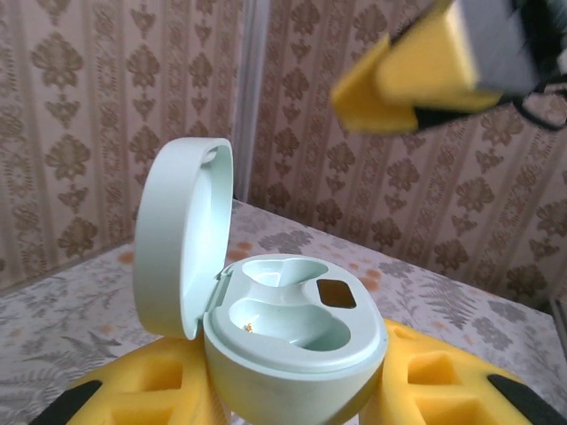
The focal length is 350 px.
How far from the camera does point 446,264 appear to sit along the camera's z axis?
0.729m

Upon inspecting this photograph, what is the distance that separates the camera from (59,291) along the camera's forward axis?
0.480m

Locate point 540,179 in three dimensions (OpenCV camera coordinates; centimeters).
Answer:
(45.1, -6.0, 60.6)

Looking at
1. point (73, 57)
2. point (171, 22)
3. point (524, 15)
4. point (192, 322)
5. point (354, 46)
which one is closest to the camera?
point (192, 322)

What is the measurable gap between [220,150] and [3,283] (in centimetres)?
57.1

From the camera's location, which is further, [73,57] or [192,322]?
[73,57]

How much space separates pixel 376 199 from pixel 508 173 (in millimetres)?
253

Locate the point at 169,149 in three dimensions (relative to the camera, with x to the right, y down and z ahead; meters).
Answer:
(-0.021, -0.011, 0.062)

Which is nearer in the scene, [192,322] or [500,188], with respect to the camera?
[192,322]

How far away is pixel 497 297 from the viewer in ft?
2.077

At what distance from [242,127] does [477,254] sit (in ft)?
1.961

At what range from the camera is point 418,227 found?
73.5 cm

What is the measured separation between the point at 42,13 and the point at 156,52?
182 millimetres

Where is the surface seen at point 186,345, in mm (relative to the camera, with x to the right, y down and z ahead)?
(-21, 28, 72)

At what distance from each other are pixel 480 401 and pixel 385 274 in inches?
24.47

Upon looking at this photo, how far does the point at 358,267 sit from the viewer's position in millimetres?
656

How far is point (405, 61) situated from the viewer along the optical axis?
0.479 ft

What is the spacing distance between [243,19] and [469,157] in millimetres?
556

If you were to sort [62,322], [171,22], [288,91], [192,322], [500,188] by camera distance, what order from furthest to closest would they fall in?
[288,91] > [500,188] > [171,22] > [62,322] > [192,322]

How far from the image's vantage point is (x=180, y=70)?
649mm

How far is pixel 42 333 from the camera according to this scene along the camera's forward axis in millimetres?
412

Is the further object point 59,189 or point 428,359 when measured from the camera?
point 59,189

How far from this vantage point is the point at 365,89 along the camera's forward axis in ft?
0.635
